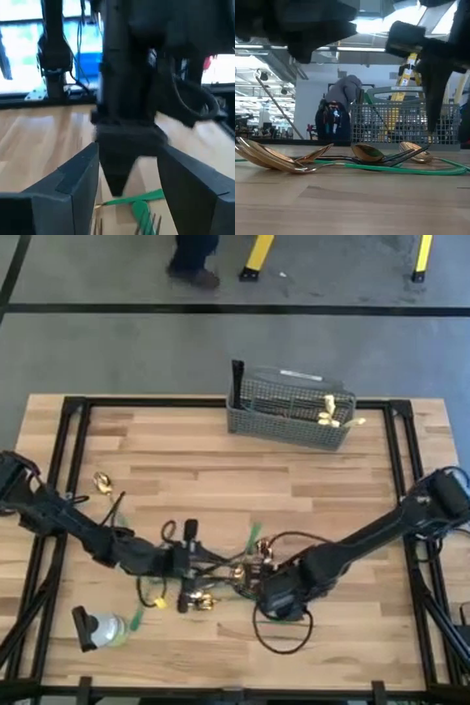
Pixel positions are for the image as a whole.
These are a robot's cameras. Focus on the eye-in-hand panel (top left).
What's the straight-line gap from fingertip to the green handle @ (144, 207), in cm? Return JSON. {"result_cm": 18.2}
